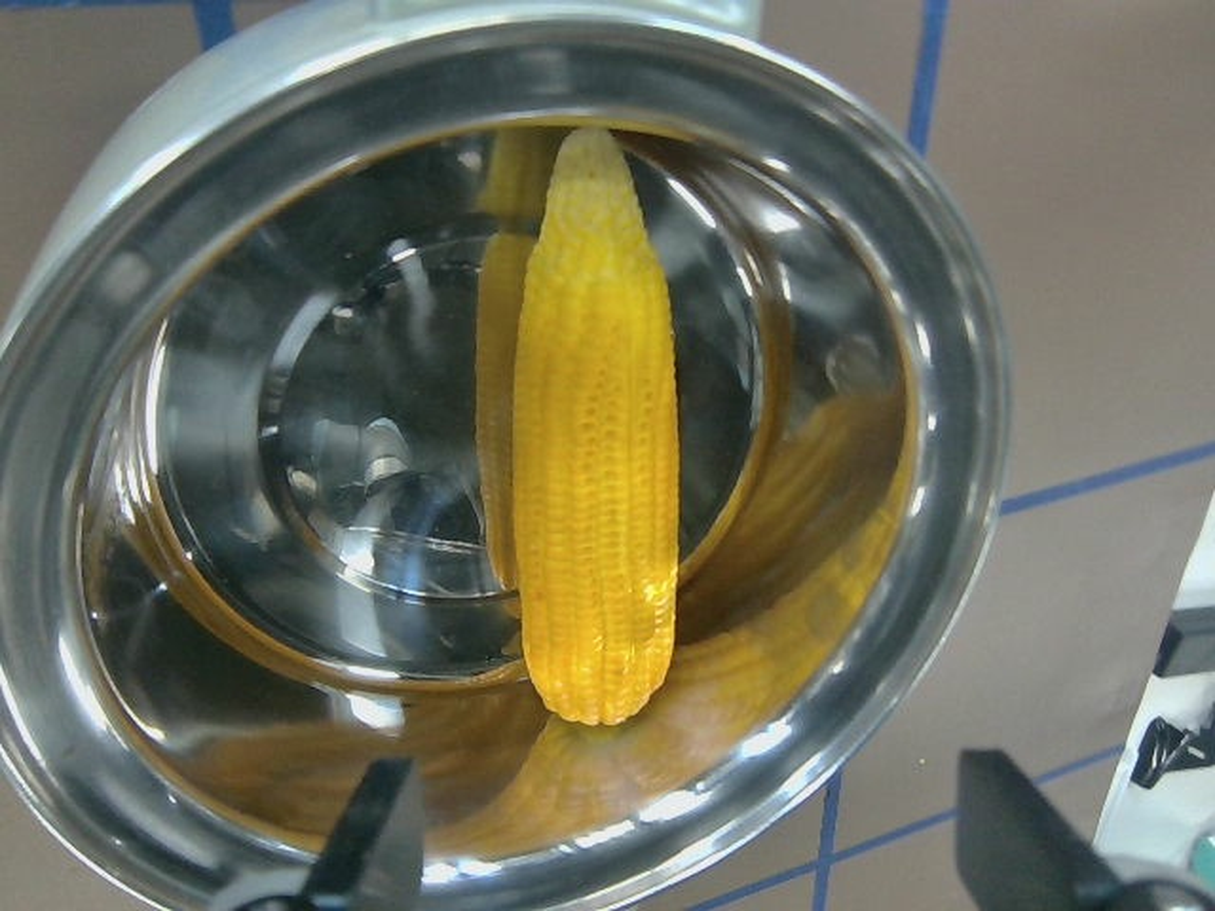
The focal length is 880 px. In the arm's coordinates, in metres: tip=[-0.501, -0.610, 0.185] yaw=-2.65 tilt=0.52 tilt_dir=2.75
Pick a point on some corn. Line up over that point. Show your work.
Corn: at (597, 435)
Where the gripper would land: (531, 500)
Gap right in the image ≈ 0.016 m
Gap up in the image ≈ 0.022 m
Image right, in the arm's axes = (cos(yaw), sin(yaw)) = (cos(-2.65), sin(-2.65)) = (-0.882, -0.472)
Image up, in the arm's axes = (-sin(yaw), cos(yaw)) = (0.472, -0.882)
Move = gap right × image right + gap up × image up = 0.016 × (-0.882, -0.472) + 0.022 × (0.472, -0.882) = (-0.004, -0.027) m
Goal = tip + move = (-0.501, -0.610) + (-0.004, -0.027) = (-0.505, -0.637) m
Length of the move = √((-0.004)² + (-0.027)²) = 0.027 m
Lined up before moving (within 0.02 m)? 0.027 ≥ 0.02, so no
